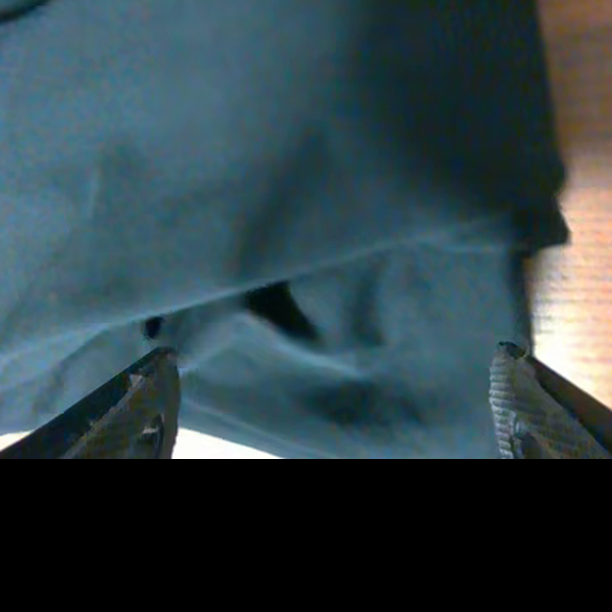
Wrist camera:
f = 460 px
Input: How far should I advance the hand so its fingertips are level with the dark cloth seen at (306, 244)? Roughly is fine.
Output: about 6cm
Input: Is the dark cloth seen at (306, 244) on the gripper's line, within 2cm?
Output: yes
